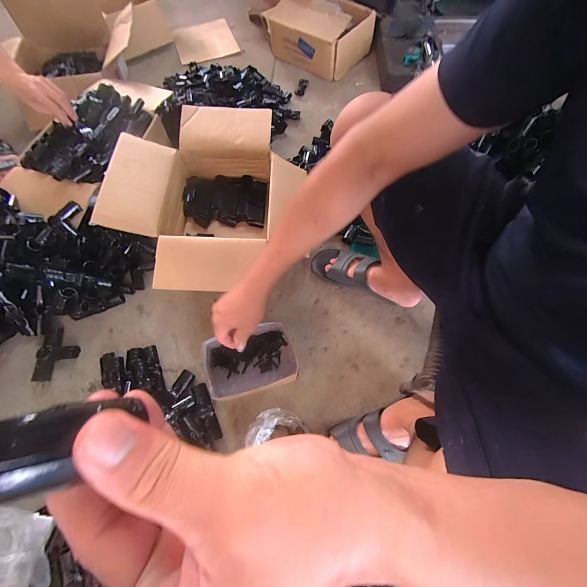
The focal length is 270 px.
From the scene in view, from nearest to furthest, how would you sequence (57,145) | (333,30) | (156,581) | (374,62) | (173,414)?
(156,581), (173,414), (57,145), (333,30), (374,62)

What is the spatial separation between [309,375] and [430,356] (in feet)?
0.972

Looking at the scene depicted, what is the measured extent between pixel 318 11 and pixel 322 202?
1.242 metres

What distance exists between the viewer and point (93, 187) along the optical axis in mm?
777

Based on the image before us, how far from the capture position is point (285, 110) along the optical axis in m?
1.033

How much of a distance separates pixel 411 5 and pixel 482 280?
1559mm

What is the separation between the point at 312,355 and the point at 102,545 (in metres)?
0.618

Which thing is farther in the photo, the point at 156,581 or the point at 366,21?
the point at 366,21

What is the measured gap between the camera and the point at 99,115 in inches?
32.66

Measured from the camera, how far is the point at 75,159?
0.770 metres

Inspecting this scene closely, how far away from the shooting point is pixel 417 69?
3.618 feet

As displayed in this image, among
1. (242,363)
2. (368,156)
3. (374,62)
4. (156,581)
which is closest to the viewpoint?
(156,581)

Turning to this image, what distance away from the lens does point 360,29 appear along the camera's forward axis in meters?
1.113

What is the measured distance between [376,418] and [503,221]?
0.439m

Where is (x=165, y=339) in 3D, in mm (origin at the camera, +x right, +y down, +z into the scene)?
(-343, 124, 735)

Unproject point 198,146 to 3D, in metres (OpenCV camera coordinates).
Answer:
(-0.281, -0.437, 0.816)

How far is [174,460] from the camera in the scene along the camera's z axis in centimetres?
10.6

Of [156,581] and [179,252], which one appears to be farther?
[179,252]

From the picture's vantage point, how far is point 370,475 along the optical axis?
133 millimetres

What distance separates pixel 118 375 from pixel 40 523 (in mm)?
293

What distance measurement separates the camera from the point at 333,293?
773mm

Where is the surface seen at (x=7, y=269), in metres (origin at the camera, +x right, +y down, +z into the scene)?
(-0.725, -0.060, 0.696)

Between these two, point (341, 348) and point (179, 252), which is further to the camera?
point (341, 348)
